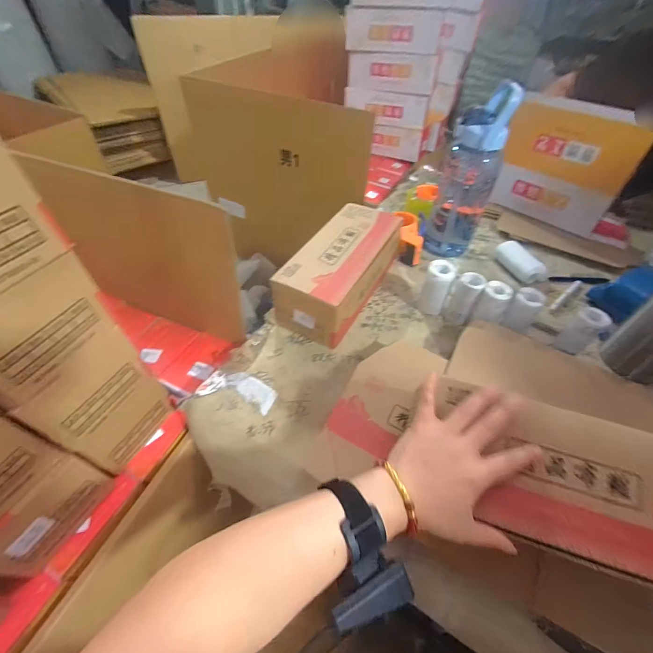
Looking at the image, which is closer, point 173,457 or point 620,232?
point 173,457

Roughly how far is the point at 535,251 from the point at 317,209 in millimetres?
692

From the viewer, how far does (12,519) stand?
1.216 feet

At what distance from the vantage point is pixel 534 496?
0.31 m

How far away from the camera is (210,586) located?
0.20 meters

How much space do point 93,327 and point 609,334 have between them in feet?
2.80

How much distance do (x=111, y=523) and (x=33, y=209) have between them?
41.5cm

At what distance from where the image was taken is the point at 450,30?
139.3cm

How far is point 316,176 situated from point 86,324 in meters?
0.93

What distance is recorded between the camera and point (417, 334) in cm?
62.5

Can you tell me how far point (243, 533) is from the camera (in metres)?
0.23

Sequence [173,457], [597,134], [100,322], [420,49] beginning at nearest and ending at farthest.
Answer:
[100,322]
[173,457]
[597,134]
[420,49]

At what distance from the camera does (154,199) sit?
540mm

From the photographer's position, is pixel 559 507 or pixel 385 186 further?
pixel 385 186

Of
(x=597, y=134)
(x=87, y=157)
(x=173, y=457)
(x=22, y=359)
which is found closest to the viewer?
(x=22, y=359)

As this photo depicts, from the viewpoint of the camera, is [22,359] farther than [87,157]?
No

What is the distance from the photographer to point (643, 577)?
293 mm

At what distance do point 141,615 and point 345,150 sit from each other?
115.4cm

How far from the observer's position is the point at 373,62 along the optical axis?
1234mm

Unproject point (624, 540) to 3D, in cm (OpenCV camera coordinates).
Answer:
(27.3, 19.6, 30.4)

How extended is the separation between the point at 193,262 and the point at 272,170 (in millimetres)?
683

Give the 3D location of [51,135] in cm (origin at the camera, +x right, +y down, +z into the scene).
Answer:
(-129.8, -90.0, 156.5)

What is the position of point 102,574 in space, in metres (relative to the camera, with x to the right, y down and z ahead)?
(-0.292, 0.322, 0.431)
